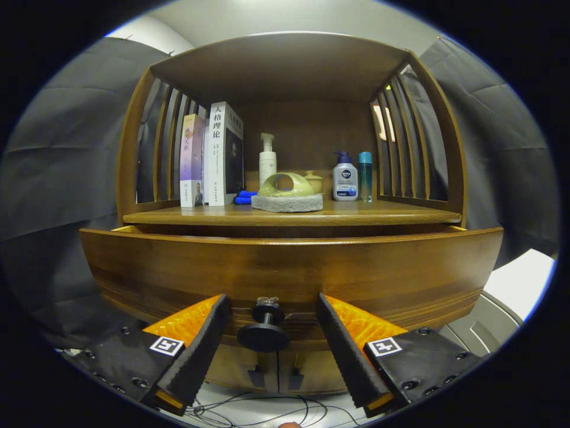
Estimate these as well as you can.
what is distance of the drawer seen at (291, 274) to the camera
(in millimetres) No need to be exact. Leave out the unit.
142

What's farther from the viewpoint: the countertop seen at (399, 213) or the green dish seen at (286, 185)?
green dish

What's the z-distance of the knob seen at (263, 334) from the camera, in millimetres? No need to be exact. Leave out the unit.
104

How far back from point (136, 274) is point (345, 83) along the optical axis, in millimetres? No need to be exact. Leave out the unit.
234

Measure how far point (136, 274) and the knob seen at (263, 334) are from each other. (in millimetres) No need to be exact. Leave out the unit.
154

